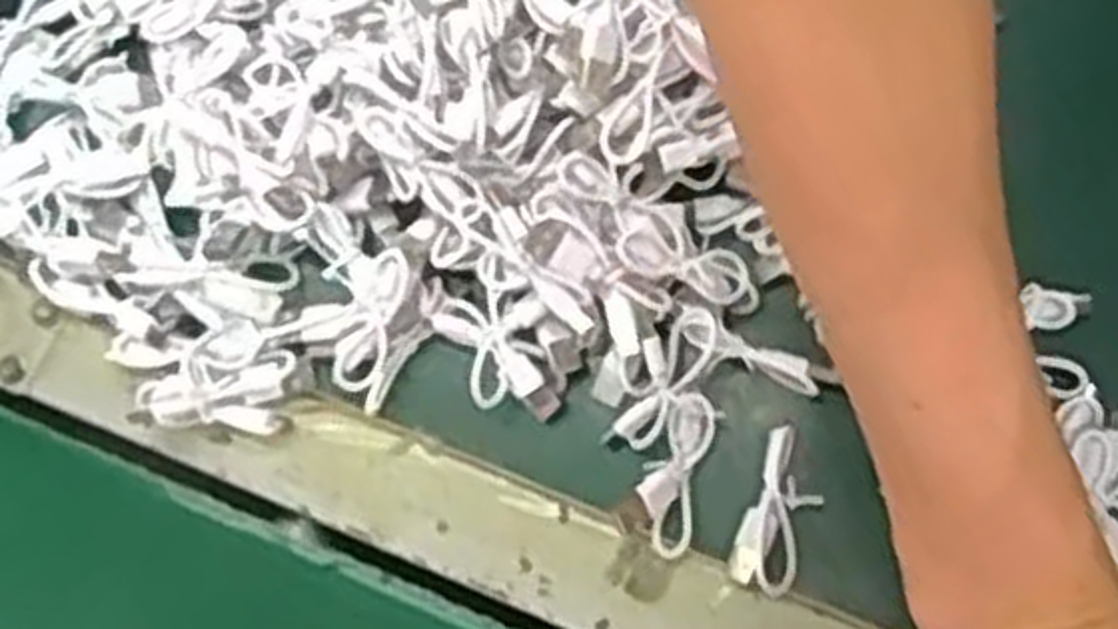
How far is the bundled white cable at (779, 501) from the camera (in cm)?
53.3
